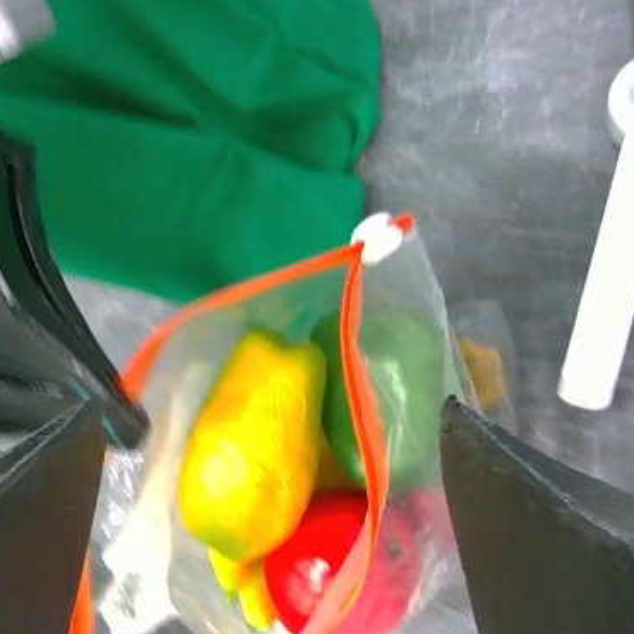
find the forward offset of the yellow fruit located at 251,454 from the fingertips along the gripper's axis
6.4 cm more.
